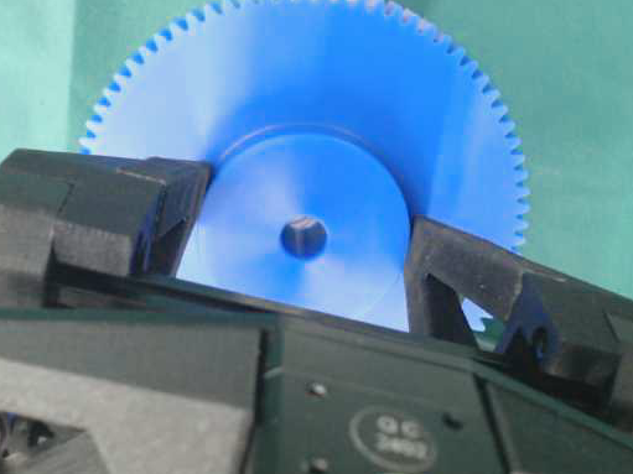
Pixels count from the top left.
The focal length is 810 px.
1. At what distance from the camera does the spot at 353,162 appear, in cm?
approx. 17.4 cm
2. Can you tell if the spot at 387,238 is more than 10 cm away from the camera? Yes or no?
yes
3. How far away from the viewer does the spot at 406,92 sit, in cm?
approx. 17.5 cm
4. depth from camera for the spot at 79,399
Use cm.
approx. 8.8 cm
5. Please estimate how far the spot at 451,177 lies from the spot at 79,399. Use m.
approx. 0.113 m
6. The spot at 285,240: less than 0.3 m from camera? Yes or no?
yes
